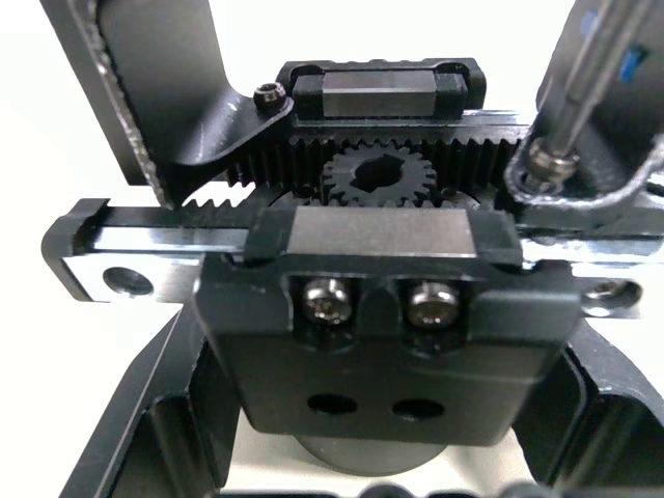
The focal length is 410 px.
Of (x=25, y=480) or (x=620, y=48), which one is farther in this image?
(x=25, y=480)

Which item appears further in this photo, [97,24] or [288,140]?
[288,140]

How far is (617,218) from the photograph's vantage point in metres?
0.051

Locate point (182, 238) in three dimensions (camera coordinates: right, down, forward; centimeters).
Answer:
(-2.1, -0.1, 5.8)

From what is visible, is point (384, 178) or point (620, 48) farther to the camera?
point (384, 178)

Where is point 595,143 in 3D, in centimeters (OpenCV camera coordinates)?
(3.1, -1.2, 4.8)

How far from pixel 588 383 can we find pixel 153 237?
2.72 inches

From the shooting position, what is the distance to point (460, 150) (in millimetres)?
70

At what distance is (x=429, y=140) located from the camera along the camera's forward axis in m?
0.070

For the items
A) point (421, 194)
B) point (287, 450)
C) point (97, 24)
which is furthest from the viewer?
point (287, 450)

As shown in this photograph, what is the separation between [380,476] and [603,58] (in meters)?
0.089

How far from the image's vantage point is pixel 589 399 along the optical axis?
0.060m

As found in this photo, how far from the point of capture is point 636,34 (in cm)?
3.9

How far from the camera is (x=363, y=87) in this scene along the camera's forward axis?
71mm

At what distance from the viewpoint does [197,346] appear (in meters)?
0.067

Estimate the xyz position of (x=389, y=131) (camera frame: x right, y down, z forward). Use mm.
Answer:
(10, -21, 72)

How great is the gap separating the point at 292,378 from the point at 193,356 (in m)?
0.020

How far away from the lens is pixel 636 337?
0.101m

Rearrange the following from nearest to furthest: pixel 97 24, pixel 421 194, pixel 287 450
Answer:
1. pixel 97 24
2. pixel 421 194
3. pixel 287 450

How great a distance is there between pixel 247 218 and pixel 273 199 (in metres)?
0.013

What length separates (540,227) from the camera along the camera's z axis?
0.175 ft

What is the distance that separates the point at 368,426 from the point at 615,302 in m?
0.040
